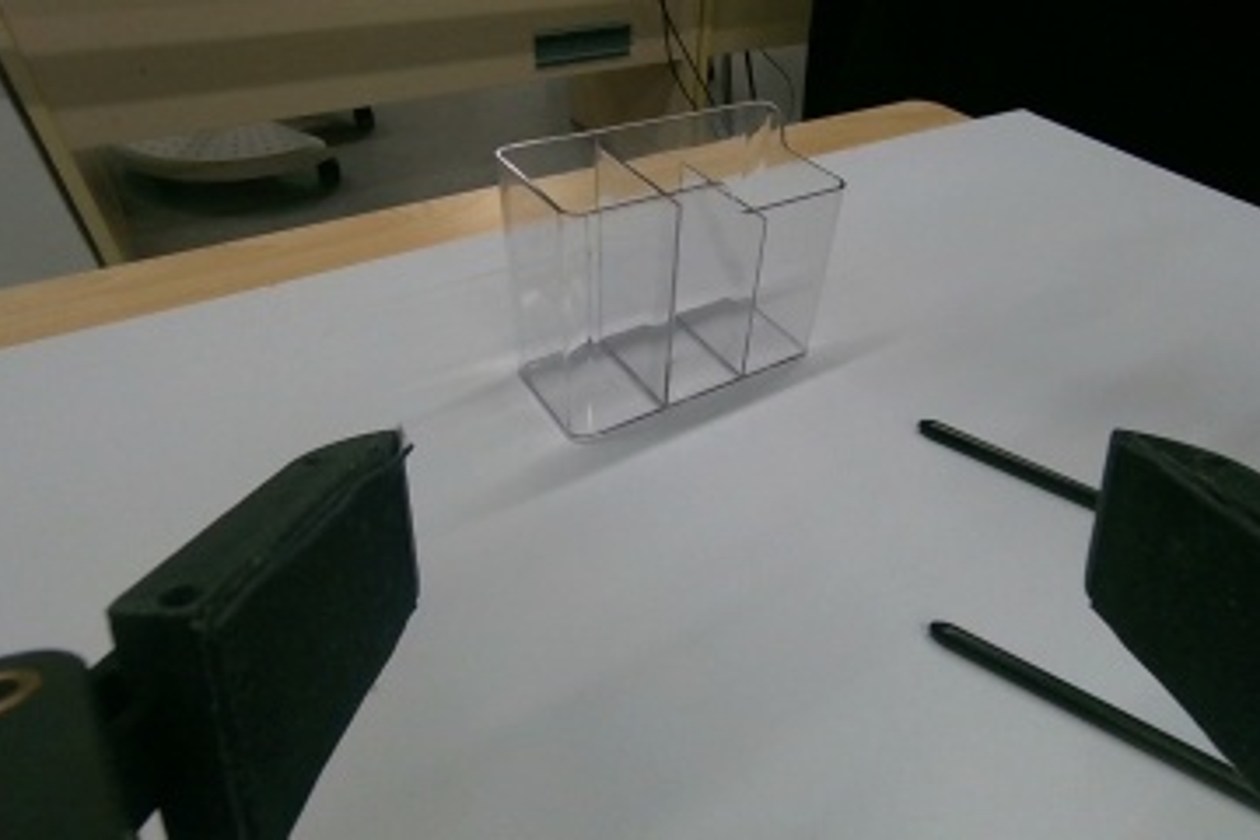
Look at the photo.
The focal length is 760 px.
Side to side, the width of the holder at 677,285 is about 0.132 m.
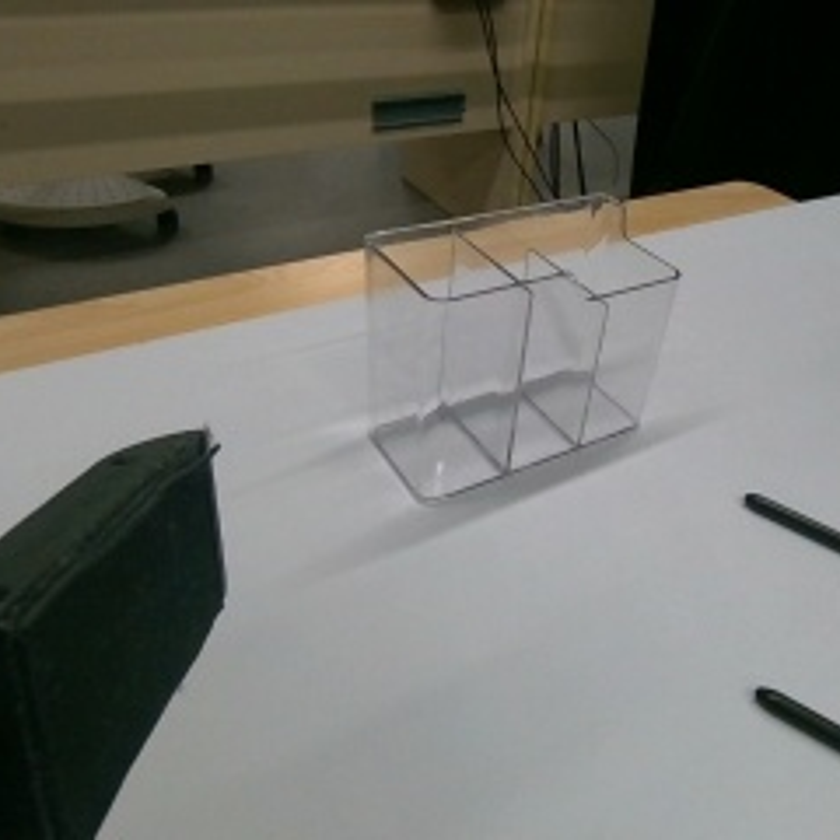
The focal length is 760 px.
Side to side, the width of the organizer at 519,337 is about 0.134 m.
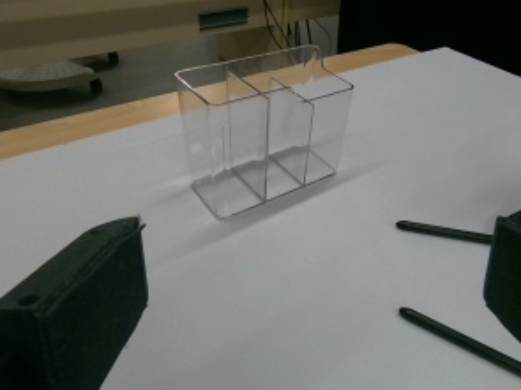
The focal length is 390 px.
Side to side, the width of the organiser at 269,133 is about 0.133 m.
